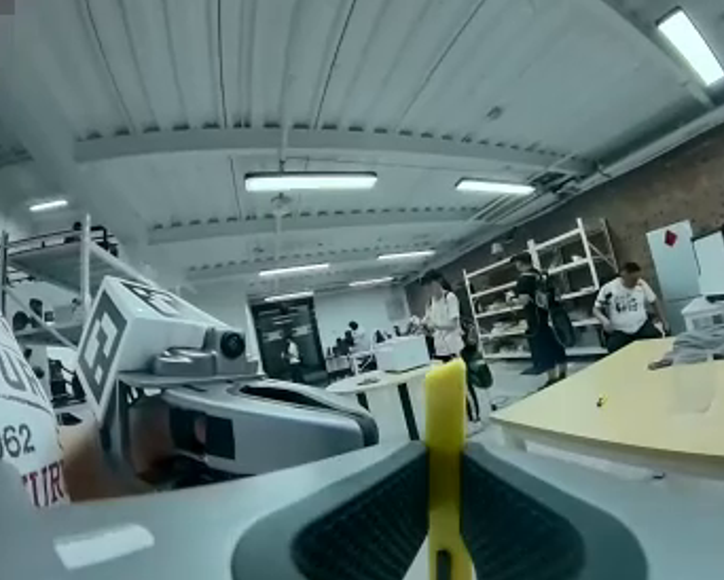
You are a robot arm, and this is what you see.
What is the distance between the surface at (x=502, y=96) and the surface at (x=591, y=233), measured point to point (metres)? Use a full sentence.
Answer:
Measured point to point, the surface at (x=502, y=96) and the surface at (x=591, y=233) are 2.76 metres apart.
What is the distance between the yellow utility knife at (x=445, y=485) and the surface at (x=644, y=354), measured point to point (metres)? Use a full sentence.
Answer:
Measured point to point, the yellow utility knife at (x=445, y=485) and the surface at (x=644, y=354) are 1.44 metres apart.
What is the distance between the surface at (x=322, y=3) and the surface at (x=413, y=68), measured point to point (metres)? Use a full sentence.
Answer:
Measured point to point, the surface at (x=322, y=3) and the surface at (x=413, y=68) are 0.87 metres apart.
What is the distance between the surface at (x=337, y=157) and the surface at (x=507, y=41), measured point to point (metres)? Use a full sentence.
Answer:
Measured point to point, the surface at (x=337, y=157) and the surface at (x=507, y=41) are 1.99 metres apart.
